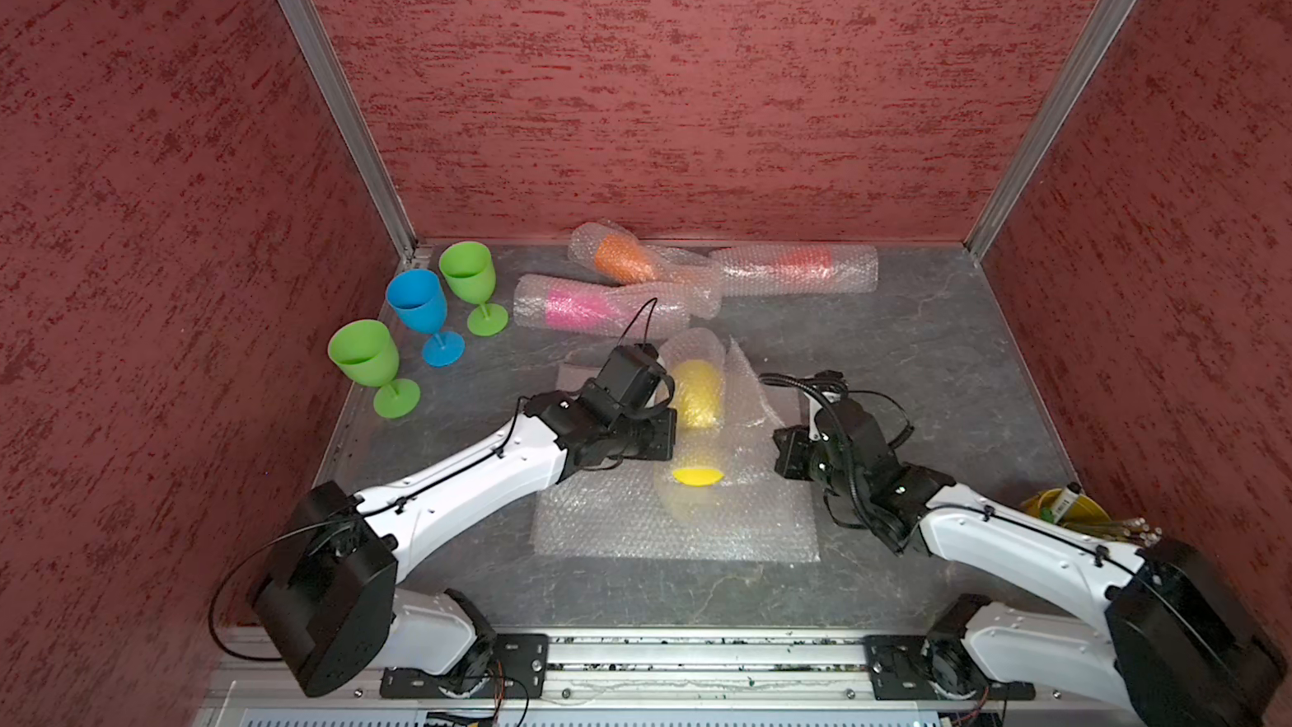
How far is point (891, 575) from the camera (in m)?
0.83
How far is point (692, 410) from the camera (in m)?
0.85
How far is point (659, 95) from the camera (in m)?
0.99
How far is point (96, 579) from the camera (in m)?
0.59
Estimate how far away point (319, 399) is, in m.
0.97
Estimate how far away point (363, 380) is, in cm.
89.2
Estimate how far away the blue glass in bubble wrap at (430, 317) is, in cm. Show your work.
Actual span ≈ 19.4 cm
Opposite edges: (405, 268), (454, 366)
Span in the image = √((454 - 405)² + (366 - 268)²) = 110 px
Focal length ≈ 600 px
Distance = focal length × actual span / span in the image = 600 × 19.4 / 110 = 105.8 cm
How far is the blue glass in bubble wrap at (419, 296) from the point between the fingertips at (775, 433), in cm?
60.7
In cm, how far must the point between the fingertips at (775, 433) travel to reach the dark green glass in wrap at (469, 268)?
58.0
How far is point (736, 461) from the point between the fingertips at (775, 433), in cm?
7.6
